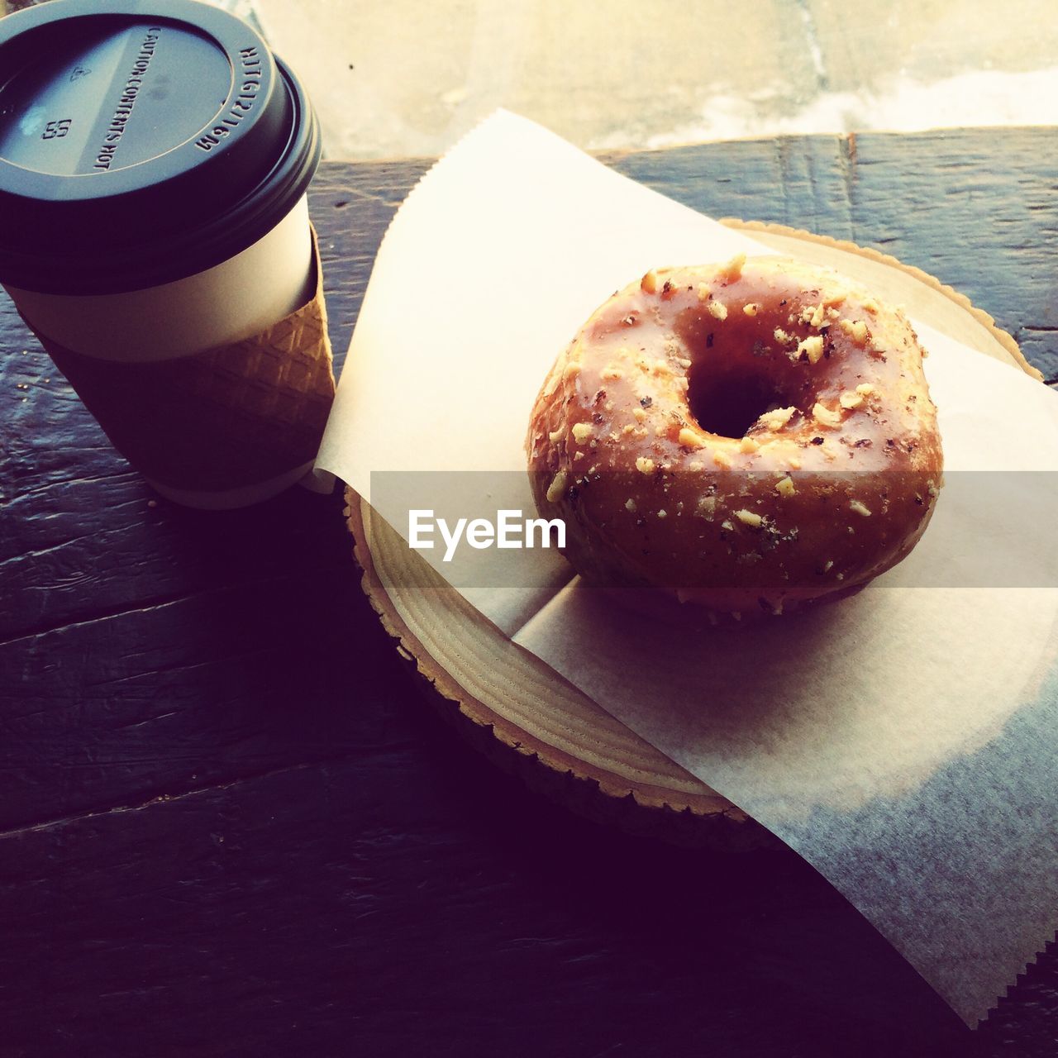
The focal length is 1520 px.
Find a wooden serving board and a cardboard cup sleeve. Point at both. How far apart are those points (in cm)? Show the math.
Wooden serving board: at (547, 701), depth ~ 39.0 cm
Cardboard cup sleeve: at (216, 402), depth ~ 41.0 cm
Offset in the image plane ~ 11.9 cm
Depth offset = 41.0 - 39.0 = 2.0 cm
Total distance = sqrt(offset in the image plane**2 + depth offset**2) = sqrt(11.9**2 + 2.0**2) = 12.1 cm
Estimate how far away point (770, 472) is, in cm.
37.4
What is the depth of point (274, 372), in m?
0.418
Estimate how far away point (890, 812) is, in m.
0.373
